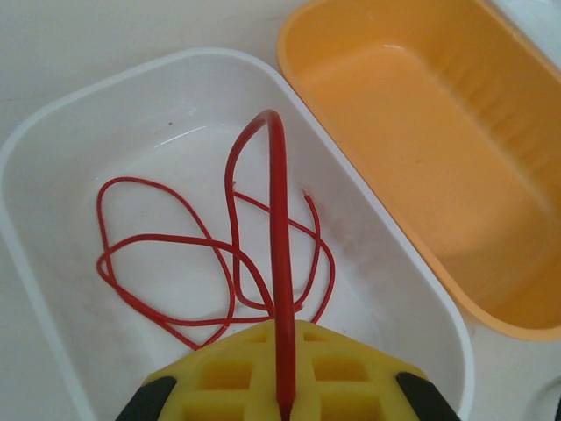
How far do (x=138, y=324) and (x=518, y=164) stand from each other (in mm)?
298

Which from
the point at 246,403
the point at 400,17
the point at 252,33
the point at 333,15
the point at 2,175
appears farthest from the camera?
the point at 252,33

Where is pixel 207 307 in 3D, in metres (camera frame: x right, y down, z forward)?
(-0.046, 0.060, 0.213)

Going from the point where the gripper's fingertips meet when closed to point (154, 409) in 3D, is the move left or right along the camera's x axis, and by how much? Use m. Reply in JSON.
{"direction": "left", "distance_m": 0.022}

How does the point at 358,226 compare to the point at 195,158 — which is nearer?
the point at 358,226

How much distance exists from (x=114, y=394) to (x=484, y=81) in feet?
1.048

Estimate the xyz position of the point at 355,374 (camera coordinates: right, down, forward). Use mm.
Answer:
(15, 34, 70)

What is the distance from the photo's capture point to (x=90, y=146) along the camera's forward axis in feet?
0.696

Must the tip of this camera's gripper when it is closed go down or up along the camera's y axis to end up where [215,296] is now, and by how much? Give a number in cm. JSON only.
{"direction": "down", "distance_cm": 2.0}

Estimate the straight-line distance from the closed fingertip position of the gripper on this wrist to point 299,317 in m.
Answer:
0.128

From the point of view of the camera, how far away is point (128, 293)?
0.210 metres

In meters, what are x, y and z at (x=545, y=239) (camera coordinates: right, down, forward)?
(0.196, 0.021, 0.253)

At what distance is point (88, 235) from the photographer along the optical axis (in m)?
0.217

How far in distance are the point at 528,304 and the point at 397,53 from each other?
0.717 ft

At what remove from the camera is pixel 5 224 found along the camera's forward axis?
0.158 m

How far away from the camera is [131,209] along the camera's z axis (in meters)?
0.229

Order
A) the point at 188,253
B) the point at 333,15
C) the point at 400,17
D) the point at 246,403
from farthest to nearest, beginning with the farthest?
the point at 400,17
the point at 333,15
the point at 188,253
the point at 246,403

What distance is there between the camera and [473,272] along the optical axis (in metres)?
0.239

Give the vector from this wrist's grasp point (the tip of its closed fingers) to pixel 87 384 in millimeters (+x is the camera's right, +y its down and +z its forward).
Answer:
(-83, 38, 50)

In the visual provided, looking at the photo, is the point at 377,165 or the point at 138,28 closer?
the point at 377,165

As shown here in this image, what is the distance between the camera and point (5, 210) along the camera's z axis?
0.161m

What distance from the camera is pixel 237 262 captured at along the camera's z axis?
0.738ft

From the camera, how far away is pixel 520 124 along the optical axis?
0.258 m

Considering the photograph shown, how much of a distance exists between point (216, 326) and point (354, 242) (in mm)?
99

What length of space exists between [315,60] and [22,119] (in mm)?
221

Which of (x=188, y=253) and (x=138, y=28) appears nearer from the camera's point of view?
(x=188, y=253)

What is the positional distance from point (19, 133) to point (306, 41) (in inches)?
7.27
